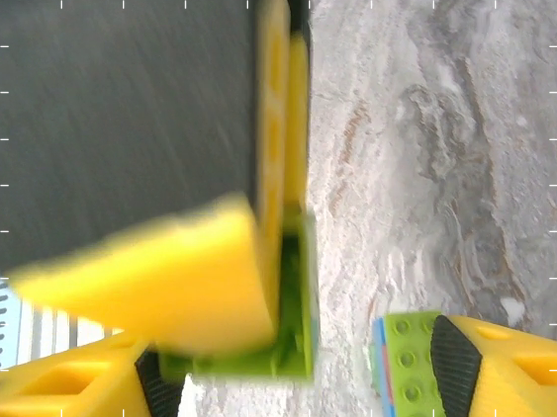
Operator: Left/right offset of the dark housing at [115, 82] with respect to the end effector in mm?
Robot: Left: 23 mm
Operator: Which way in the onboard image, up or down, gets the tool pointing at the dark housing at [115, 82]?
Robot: Up
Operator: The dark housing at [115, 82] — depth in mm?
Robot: 44 mm
